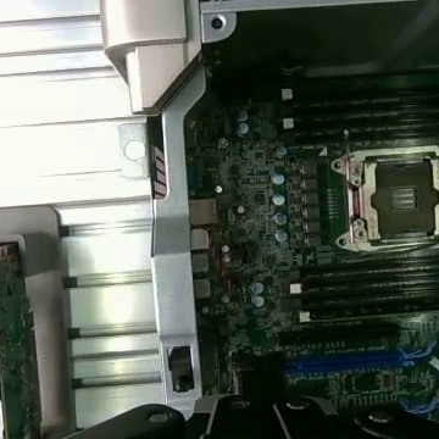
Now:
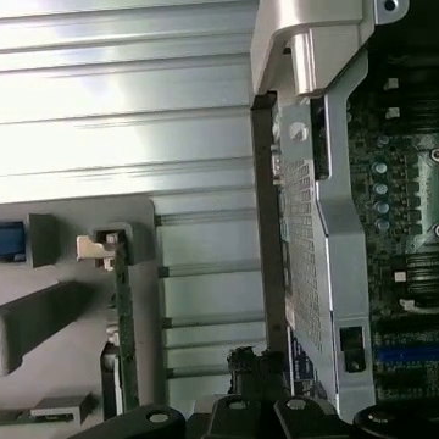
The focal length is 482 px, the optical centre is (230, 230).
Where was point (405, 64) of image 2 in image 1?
[302, 74]
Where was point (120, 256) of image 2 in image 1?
[3, 269]
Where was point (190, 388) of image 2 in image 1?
[97, 398]
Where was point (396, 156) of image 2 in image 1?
[296, 167]
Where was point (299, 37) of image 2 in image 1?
[129, 55]
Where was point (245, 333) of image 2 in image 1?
[150, 343]
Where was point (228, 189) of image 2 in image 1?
[132, 200]
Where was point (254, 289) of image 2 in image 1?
hidden
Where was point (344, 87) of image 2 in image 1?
[180, 104]
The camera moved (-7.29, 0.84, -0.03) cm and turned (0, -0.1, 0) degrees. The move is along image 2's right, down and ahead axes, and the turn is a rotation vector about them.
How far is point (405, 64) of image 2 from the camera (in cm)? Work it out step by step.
In image 1: (302, 74)
Lens distortion: small
Without the rotation = (302, 74) rotated by (0, 0.1, 0) degrees = (303, 74)
Shift in x = 303 - 405 = -102 px
Pixels from centre = 303 - 230 = 73 px
Depth = (focal length · move right - pixels from centre · move ahead) / shift = (482 · (-7.29) - 73 · (-0.03)) / (-102) = (-3513.78 - (-2.19)) / (-102) = -3511.59 / (-102) = 34.4 cm
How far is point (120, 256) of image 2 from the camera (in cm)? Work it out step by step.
In image 1: (3, 269)
Lens distortion: small
Without the rotation = (3, 269) rotated by (0, 0.1, 0) degrees = (4, 269)
Shift in x = 4 - 120 = -116 px
Pixels from centre = 4 - 230 = -226 px
Depth = (focal length · move right - pixels from centre · move ahead) / shift = (482 · (-7.29) - (-226) · (-0.03)) / (-116) = (-3513.78 - 6.78) / (-116) = -3520.56 / (-116) = 30.3 cm
